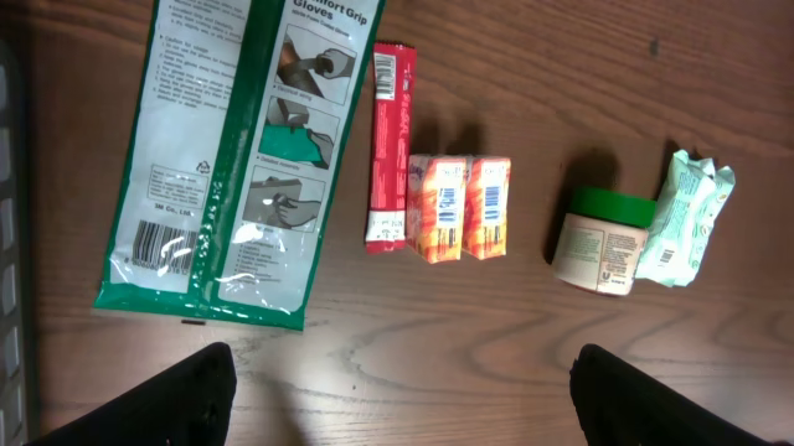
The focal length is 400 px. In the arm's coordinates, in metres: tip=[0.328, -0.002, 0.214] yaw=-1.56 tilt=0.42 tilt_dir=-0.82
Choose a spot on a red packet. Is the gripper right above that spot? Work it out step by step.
Red packet: at (395, 55)
Where the gripper would land: (307, 220)
Error right in the picture ≈ 0.066 m
Error up in the picture ≈ 0.120 m
Picture right, in the arm's axes = (cos(yaw), sin(yaw)) = (cos(-1.56), sin(-1.56)) = (0.011, -1.000)
Picture up, in the arm's axes = (-sin(yaw), cos(yaw)) = (1.000, 0.011)
Move = error right * picture right + error up * picture up = 0.066 * (0.011, -1.000) + 0.120 * (1.000, 0.011) = (0.121, -0.065) m
Target = tip + move = (0.328, -0.002) + (0.121, -0.065) = (0.449, -0.067) m
Length of the move = sqrt(0.121^2 + (-0.065)^2) = 0.137 m
Lined up (within 0.02 m)? 0.137 >= 0.02, so no
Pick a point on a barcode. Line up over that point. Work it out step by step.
Barcode: at (164, 247)
Where the gripper would land: (307, 220)
Error right in the picture ≈ -0.093 m
Error up in the picture ≈ -0.014 m
Picture right, in the arm's axes = (cos(yaw), sin(yaw)) = (cos(-1.56), sin(-1.56)) = (0.011, -1.000)
Picture up, in the arm's axes = (-sin(yaw), cos(yaw)) = (1.000, 0.011)
Move = error right * picture right + error up * picture up = -0.093 * (0.011, -1.000) + (-0.014) * (1.000, 0.011) = (-0.015, 0.093) m
Target = tip + move = (0.328, -0.002) + (-0.015, 0.093) = (0.313, 0.091) m
Length of the move = sqrt((-0.015)^2 + 0.093^2) = 0.094 m
Lined up to begin with (within 0.02 m)? 0.094 >= 0.02, so no
